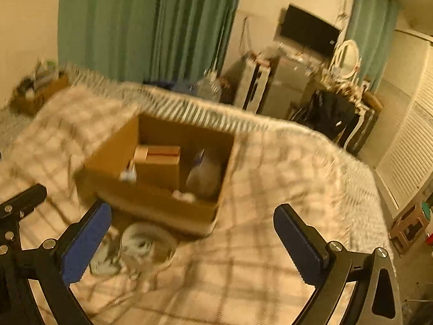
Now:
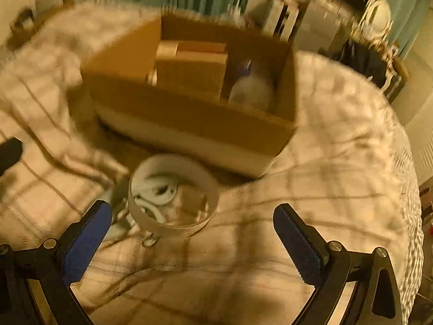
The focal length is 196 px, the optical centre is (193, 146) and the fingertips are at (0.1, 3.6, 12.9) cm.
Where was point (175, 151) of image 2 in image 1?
[150, 219]
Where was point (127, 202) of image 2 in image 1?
[119, 252]
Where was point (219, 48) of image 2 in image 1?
[175, 150]
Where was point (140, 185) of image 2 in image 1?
[127, 242]
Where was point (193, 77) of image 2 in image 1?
[158, 172]
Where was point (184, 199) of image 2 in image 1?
[156, 251]
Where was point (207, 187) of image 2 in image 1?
[171, 243]
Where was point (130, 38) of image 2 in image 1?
[115, 139]
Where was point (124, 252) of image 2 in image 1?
[117, 282]
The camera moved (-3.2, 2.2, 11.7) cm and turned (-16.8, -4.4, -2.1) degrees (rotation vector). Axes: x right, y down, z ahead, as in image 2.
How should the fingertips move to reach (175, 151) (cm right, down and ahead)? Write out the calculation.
Match in image 1: (150, 219)
Lens distortion: too large to triangulate
Depth by eye ≈ 21.1 cm
Right of the camera = (x - centre x) * depth / focal length = (175 - 193) * 21.1 / 196 = -1.9 cm
Down from the camera = (y - centre y) * depth / focal length = (151 - 146) * 21.1 / 196 = 0.5 cm
Offset = (right, down, depth) - fingertips = (-1.9, 0.5, 21.1) - (0.1, 3.6, 12.9) = (-2.0, -3.1, 8.2) cm
If I closed now, would that point be between the fingertips? no
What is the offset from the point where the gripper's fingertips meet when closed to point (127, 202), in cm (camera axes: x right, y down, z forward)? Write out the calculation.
Match in image 1: (119, 252)
Lens distortion: too large to triangulate
Depth by eye ≈ 18.7 cm
Right of the camera ≈ -6.7 cm
Down from the camera ≈ 5.8 cm
Offset = (right, down, depth) - fingertips = (-6.7, 5.8, 18.7) - (0.1, 3.6, 12.9) = (-6.8, 2.2, 5.8) cm
If I closed now, would that point be between the fingertips? no
